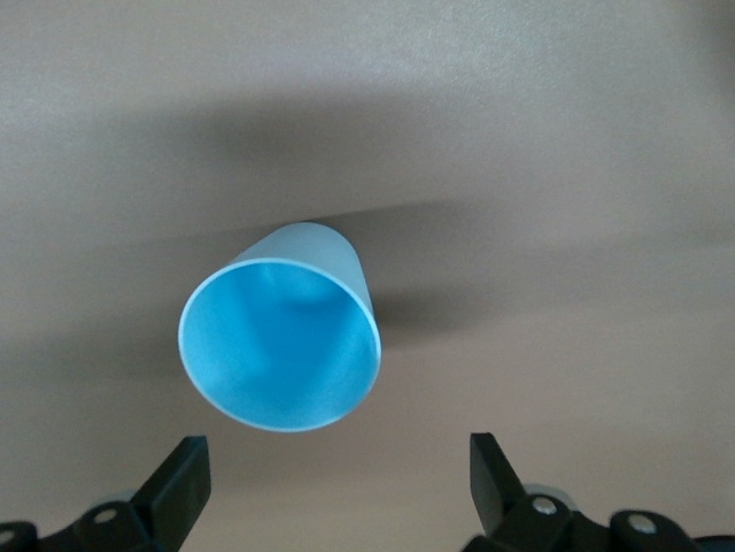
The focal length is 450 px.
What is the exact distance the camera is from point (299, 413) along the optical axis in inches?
7.46

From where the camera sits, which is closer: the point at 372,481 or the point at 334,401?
the point at 334,401

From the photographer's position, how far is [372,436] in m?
0.294

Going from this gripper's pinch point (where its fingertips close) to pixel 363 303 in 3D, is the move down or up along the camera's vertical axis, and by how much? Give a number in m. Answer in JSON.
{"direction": "up", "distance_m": 0.050}

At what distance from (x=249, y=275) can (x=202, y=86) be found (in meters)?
0.096

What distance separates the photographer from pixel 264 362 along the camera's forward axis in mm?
214

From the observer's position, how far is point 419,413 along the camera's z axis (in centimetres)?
28.6

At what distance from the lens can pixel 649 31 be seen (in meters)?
0.201

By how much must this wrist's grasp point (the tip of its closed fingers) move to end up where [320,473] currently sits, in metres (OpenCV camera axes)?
(-0.023, 0.076, 0.143)

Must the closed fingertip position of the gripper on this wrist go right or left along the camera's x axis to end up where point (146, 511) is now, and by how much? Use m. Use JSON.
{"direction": "left", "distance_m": 0.046}

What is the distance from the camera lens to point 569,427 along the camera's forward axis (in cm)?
28.9

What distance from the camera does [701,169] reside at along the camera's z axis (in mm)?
225

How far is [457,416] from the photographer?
287mm

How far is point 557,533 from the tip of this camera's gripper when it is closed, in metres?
0.086

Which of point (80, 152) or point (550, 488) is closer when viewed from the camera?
point (80, 152)

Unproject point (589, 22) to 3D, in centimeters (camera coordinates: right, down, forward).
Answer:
(10.0, -11.6, 20.1)

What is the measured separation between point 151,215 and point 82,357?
109 millimetres

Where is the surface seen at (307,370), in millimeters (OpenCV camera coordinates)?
(-30, 45, 214)

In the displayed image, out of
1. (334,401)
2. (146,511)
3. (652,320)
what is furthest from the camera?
(652,320)

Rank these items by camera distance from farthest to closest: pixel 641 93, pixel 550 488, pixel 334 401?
pixel 550 488
pixel 641 93
pixel 334 401

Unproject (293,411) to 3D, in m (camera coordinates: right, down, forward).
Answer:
(-0.033, 0.057, 0.191)

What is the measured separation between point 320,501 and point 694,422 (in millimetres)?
256

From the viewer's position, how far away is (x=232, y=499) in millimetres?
317

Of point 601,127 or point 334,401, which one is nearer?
point 334,401

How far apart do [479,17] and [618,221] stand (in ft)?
0.414

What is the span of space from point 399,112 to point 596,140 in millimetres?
100

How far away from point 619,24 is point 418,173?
112 millimetres
